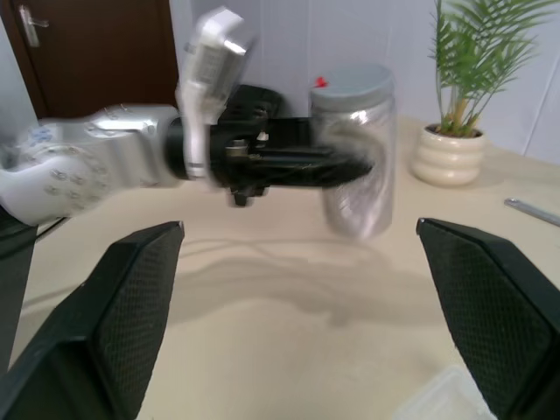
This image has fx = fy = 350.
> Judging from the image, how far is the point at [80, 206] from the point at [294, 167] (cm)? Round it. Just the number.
15
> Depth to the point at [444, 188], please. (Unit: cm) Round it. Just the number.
49
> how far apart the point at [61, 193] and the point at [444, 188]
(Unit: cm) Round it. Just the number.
47
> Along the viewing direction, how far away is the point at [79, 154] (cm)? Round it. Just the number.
21
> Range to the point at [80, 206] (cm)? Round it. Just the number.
23
